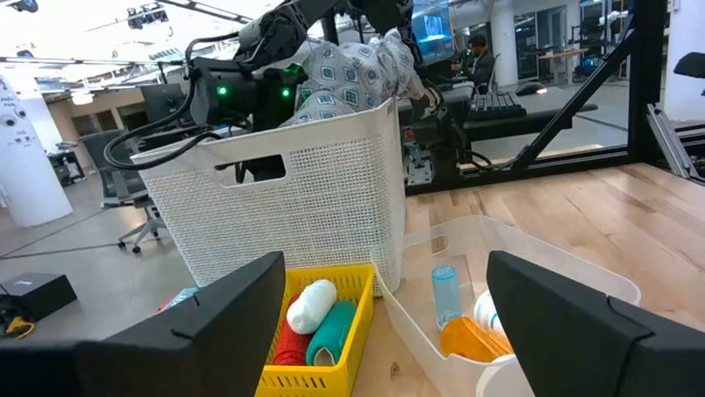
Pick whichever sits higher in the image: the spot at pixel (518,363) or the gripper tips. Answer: The gripper tips.
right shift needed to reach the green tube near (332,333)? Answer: No.
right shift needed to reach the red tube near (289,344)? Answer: No.
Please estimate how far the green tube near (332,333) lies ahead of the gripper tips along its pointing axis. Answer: 158 mm.
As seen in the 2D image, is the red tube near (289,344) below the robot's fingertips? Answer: Yes.
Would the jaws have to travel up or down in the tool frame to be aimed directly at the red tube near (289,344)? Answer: Down.
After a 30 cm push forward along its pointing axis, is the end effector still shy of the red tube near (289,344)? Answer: No.
